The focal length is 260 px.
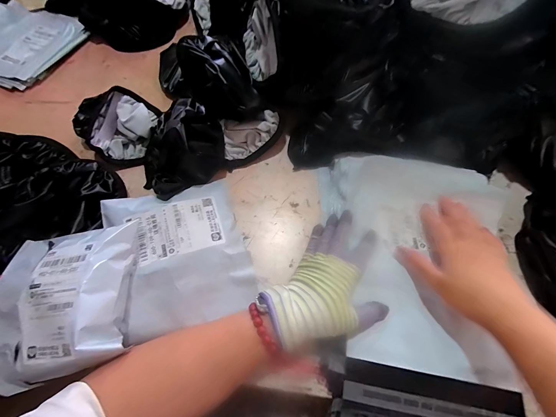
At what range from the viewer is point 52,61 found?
57.4 centimetres

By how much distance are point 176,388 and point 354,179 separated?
345 mm

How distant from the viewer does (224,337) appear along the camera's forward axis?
11.84 inches

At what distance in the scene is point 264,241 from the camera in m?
0.40

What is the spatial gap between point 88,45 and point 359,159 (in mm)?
671

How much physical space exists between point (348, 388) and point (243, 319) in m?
0.15

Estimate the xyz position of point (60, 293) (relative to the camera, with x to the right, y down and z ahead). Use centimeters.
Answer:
(-23.8, 9.2, 28.7)

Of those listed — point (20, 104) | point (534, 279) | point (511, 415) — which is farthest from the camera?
point (20, 104)

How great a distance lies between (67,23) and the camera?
2.003ft

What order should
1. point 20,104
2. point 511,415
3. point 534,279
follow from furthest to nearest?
point 20,104 > point 534,279 > point 511,415

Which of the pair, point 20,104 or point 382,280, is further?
point 20,104

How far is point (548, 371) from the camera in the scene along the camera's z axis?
0.23 metres

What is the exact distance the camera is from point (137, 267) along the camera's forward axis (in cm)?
33.8

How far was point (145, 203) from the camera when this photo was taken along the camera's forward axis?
0.38 meters

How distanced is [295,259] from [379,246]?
121mm

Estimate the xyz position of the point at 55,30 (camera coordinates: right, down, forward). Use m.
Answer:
(-0.518, -0.415, 0.609)

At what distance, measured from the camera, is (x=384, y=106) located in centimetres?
41.3

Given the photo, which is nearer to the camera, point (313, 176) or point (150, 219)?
point (150, 219)

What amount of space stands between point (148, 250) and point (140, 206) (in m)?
0.07

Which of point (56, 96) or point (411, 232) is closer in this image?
point (411, 232)

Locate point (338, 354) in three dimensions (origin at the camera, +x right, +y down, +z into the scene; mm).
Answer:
(74, 177, 318)

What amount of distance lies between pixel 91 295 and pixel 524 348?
44.2 centimetres

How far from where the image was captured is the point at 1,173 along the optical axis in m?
0.41
